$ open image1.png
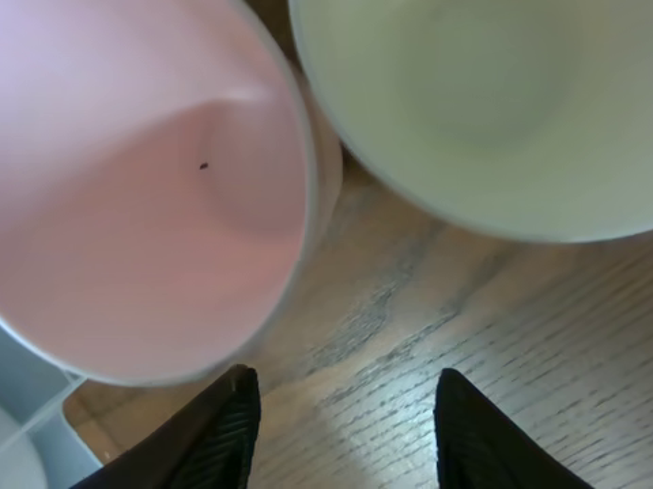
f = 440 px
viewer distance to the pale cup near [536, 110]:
137 millimetres.
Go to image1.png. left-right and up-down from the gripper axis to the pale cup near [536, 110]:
Right 61 millimetres, up 52 millimetres.
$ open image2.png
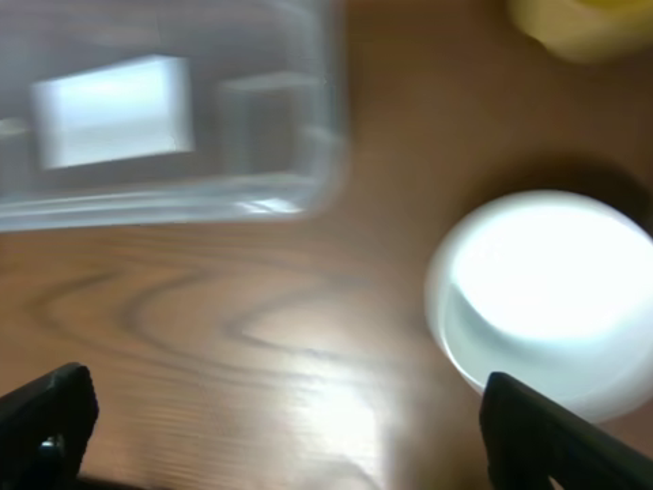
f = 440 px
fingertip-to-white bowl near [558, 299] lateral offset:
Right 175 millimetres.
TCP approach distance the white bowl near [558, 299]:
168 millimetres.
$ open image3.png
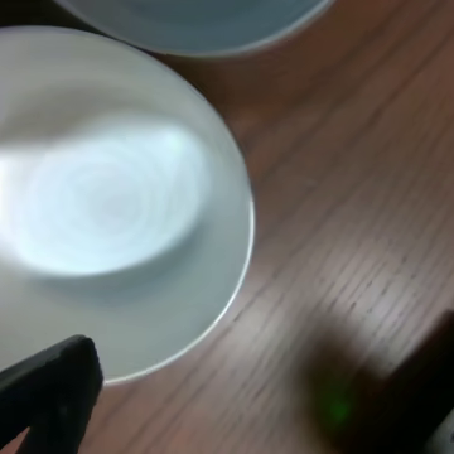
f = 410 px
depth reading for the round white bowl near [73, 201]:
172 millimetres.
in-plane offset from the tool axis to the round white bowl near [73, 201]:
Left 89 millimetres, up 9 millimetres.
